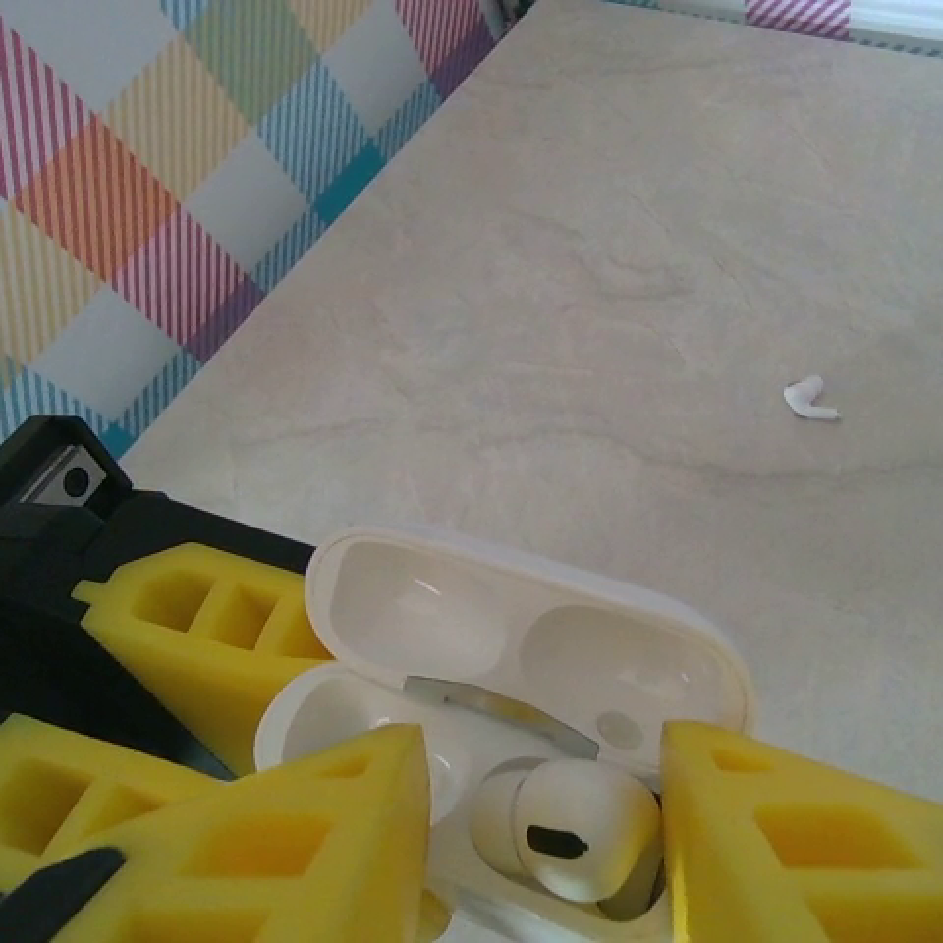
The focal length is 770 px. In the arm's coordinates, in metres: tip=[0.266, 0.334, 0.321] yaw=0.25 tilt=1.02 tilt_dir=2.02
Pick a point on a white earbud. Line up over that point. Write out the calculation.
White earbud: at (564, 832)
Spot straight below the gripper: (537, 765)
Error right in the picture ≈ 0.004 m
Error up in the picture ≈ -0.007 m
Picture right, in the arm's axes = (cos(yaw), sin(yaw)) = (cos(0.25), sin(0.25)) = (0.969, 0.247)
Picture up, in the arm's axes = (-sin(yaw), cos(yaw)) = (-0.247, 0.969)
Move = error right × picture right + error up × picture up = 0.004 × (0.969, 0.247) + (-0.007) × (-0.247, 0.969) = (0.006, -0.006) m
Goal = tip + move = (0.266, 0.334) + (0.006, -0.006) = (0.272, 0.328) m
Distance to move = √(0.006² + (-0.006)²) = 0.008 m
Already lined up (within 0.02 m)? 0.008 < 0.02, so yes
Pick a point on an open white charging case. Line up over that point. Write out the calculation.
Open white charging case: at (517, 651)
Spot straight below the gripper: (537, 765)
Error right in the picture ≈ -0.002 m
Error up in the picture ≈ 0.014 m
Picture right, in the arm's axes = (cos(yaw), sin(yaw)) = (cos(0.25), sin(0.25)) = (0.969, 0.247)
Picture up, in the arm's axes = (-sin(yaw), cos(yaw)) = (-0.247, 0.969)
Move = error right × picture right + error up × picture up = -0.002 × (0.969, 0.247) + 0.014 × (-0.247, 0.969) = (-0.005, 0.013) m
Goal = tip + move = (0.266, 0.334) + (-0.005, 0.013) = (0.261, 0.347) m
Distance to move = √((-0.005)² + 0.013²) = 0.014 m
Already lined up (within 0.02 m)? 0.014 < 0.02, so yes
